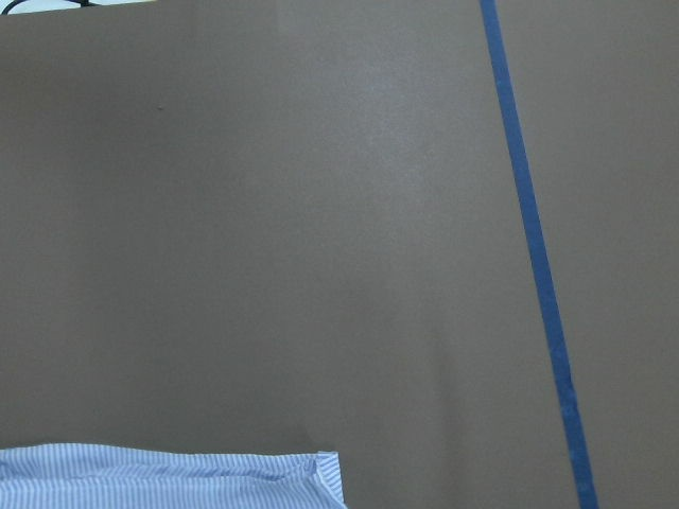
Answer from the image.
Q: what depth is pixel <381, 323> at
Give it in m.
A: 0.275 m.
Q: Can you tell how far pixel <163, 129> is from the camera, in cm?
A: 30.1 cm.
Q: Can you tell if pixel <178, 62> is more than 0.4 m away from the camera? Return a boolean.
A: False
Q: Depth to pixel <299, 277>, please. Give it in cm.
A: 28.0 cm.
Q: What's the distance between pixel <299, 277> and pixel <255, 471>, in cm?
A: 10.4 cm.
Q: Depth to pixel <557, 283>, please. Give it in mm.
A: 282 mm.
